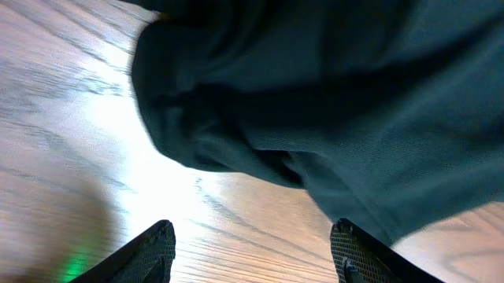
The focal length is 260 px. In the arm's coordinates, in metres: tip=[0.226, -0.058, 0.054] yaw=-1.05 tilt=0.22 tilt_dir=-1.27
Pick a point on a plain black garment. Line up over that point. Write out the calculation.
Plain black garment: pixel (331, 97)
Going straight down, the gripper lands at: (231, 157)
Gap right in the picture ≈ 0.059 m
Gap up in the picture ≈ 0.028 m
Picture right, in the arm's axes = (cos(yaw), sin(yaw)) = (cos(-1.05), sin(-1.05)) = (0.498, -0.867)
Picture up, in the arm's axes = (-sin(yaw), cos(yaw)) = (0.867, 0.498)
Move = gap right * picture right + gap up * picture up = 0.059 * (0.498, -0.867) + 0.028 * (0.867, 0.498) = (0.054, -0.037) m
Target = tip + move = (0.226, -0.058) + (0.054, -0.037) = (0.280, -0.095) m
Distance to move = sqrt(0.054^2 + (-0.037)^2) = 0.065 m
Lined up already (within 0.02 m)? 0.065 >= 0.02, so no
